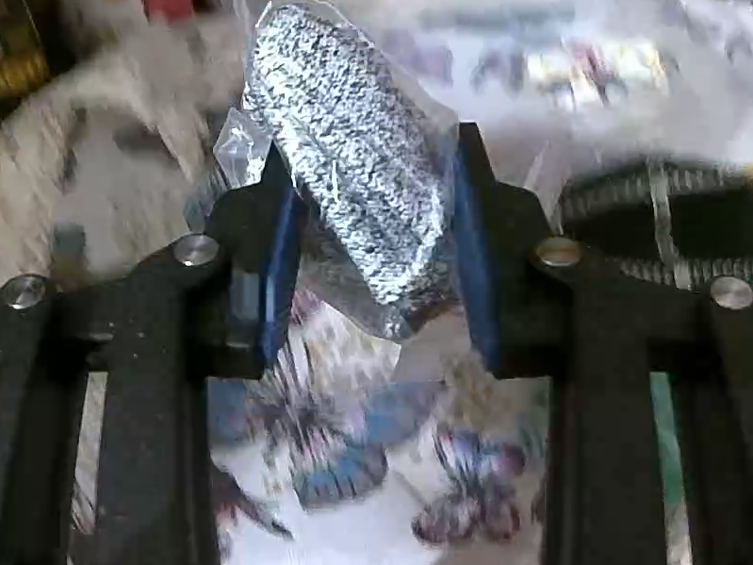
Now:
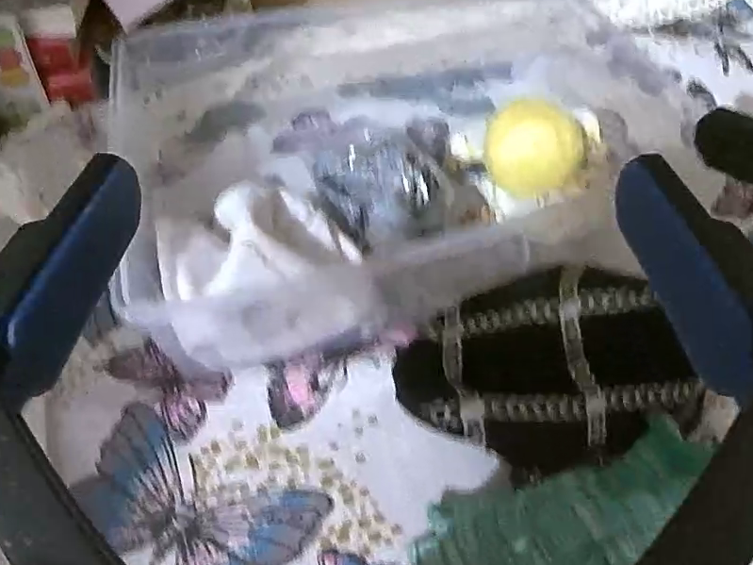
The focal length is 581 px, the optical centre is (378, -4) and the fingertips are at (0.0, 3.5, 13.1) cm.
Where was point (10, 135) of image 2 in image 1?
[106, 52]
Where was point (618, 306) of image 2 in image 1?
[700, 186]
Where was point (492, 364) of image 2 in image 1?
[593, 235]
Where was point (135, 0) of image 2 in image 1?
out of view
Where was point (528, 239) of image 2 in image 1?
[599, 150]
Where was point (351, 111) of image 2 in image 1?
[433, 40]
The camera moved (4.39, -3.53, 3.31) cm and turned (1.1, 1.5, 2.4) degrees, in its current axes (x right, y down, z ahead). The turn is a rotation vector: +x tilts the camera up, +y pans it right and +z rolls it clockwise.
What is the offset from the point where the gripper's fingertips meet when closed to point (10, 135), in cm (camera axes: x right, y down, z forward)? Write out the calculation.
In image 1: (106, 52)
Lens distortion: too large to triangulate
Depth ≈ 28.1 cm
Right of the camera ≈ -21.4 cm
Down from the camera ≈ 8.1 cm
From the fingertips = (right, down, depth) - fingertips = (-21.4, 8.1, 28.1) - (0.0, 3.5, 13.1) = (-21.4, 4.6, 15.0) cm
Would closing now pinch that exact spot? no
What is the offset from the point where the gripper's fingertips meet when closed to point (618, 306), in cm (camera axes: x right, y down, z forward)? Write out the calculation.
In image 1: (700, 186)
Lens distortion: too large to triangulate
Depth ≈ 17.4 cm
Right of the camera ≈ 8.6 cm
Down from the camera ≈ 11.1 cm
From the fingertips = (right, down, depth) - fingertips = (8.6, 11.1, 17.4) - (0.0, 3.5, 13.1) = (8.6, 7.6, 4.3) cm
Would closing now pinch that exact spot? no
